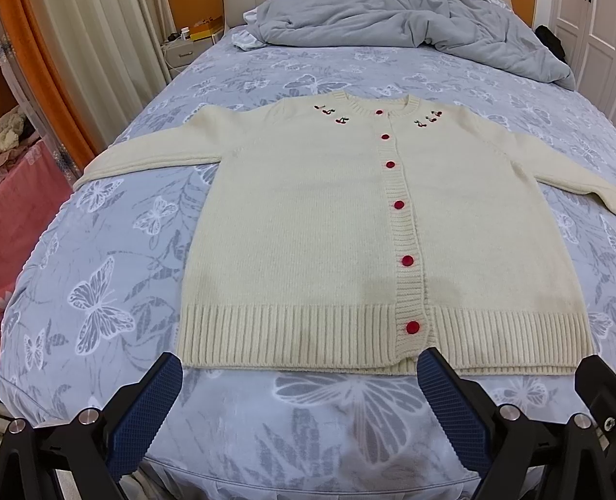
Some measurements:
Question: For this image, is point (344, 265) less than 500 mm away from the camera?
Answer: yes

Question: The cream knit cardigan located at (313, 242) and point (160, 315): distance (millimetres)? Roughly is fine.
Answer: 186 mm

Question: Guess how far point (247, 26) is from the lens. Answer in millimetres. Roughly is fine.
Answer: 900 mm

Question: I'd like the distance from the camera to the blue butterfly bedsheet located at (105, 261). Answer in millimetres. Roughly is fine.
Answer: 343 mm

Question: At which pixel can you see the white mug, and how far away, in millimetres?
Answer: not found

